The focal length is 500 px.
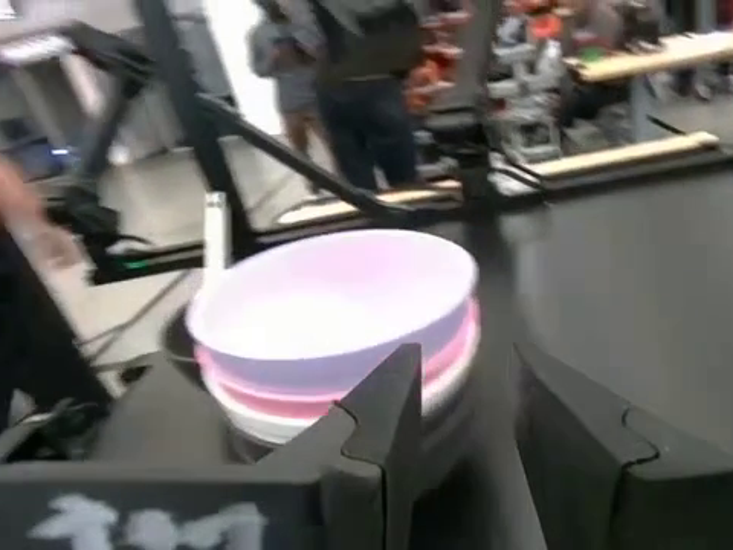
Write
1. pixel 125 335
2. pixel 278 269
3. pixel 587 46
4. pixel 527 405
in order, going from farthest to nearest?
pixel 125 335 > pixel 587 46 > pixel 278 269 > pixel 527 405

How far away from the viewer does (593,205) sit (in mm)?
607

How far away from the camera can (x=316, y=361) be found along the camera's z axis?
202 mm

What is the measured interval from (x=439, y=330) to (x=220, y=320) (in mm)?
120

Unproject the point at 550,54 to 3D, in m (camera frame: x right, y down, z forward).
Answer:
(0.768, -0.920, 1.980)

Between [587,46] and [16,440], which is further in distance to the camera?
[587,46]

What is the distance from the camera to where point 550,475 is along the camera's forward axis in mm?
77

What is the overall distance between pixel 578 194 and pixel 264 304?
1.686 ft

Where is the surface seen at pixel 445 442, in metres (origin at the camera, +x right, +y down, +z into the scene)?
(0.038, 0.080, 0.234)

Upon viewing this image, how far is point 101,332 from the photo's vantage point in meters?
2.77

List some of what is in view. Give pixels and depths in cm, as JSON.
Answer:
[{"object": "person", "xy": [338, 63], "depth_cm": 44.6}]

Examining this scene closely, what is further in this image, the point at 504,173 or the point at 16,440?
the point at 504,173

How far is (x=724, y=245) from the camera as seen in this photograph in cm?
44.3

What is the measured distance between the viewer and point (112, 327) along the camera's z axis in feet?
9.15

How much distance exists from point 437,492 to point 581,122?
9.415ft

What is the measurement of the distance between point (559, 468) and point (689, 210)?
0.57 m

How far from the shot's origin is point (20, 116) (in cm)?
372.8

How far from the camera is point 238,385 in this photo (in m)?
0.23
